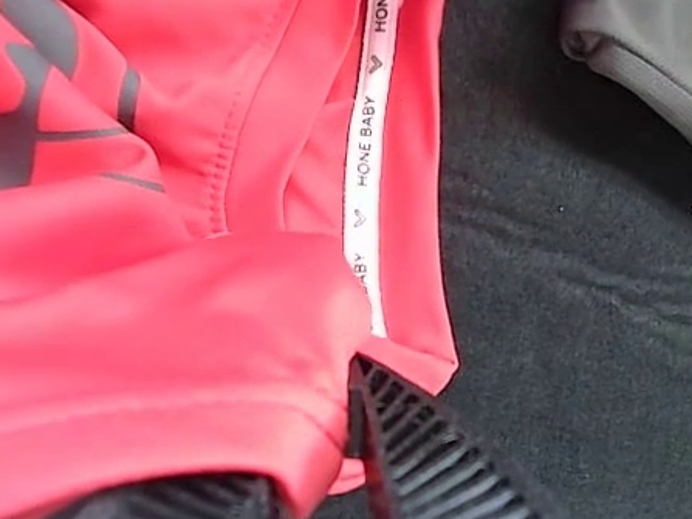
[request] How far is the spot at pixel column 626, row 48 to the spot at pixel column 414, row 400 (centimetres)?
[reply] approx. 13 centimetres
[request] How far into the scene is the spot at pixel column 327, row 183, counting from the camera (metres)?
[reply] approx. 0.19 metres
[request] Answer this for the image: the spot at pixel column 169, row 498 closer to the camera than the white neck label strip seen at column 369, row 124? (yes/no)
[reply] yes
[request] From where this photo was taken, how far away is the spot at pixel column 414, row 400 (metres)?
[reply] approx. 0.12 metres
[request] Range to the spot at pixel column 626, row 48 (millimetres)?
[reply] approx. 197 millimetres
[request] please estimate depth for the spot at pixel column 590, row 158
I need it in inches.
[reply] approx. 9 inches
